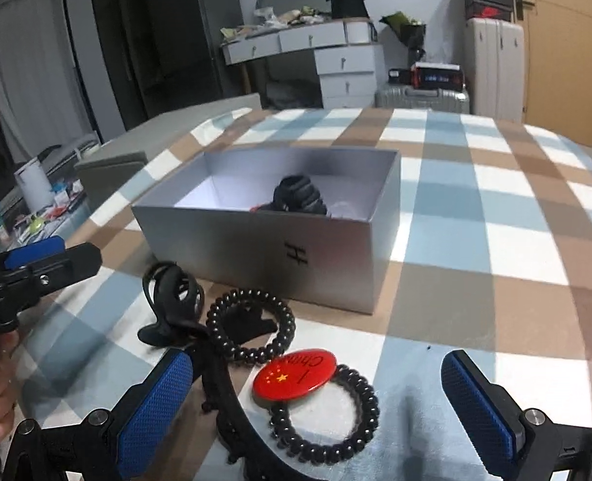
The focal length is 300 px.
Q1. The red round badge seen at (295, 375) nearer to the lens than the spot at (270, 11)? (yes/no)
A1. yes

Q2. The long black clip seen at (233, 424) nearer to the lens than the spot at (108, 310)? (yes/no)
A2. yes

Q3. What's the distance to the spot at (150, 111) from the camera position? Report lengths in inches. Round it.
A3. 89 in

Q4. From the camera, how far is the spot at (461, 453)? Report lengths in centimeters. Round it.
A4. 9 cm

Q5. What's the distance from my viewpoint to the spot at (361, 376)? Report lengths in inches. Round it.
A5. 5 in

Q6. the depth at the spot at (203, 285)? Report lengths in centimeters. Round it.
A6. 22 cm

